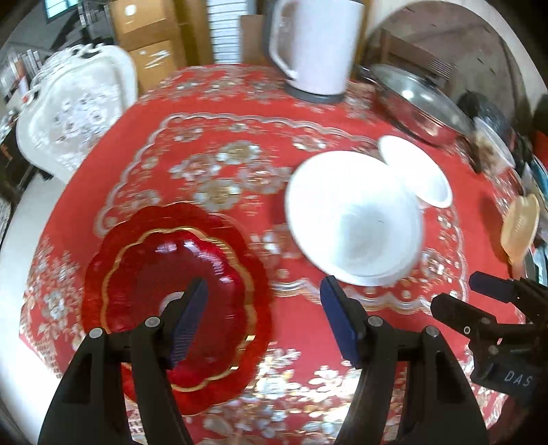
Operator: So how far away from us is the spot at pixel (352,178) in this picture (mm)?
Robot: 224mm.
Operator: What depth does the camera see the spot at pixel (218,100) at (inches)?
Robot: 14.8in.
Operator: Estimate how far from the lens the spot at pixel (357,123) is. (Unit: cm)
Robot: 33.6cm.
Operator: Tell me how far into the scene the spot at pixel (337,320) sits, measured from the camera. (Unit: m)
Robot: 0.087m.
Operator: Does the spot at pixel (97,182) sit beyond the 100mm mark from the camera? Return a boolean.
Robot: True
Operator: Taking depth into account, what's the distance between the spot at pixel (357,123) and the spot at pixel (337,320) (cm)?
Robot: 37.0cm.
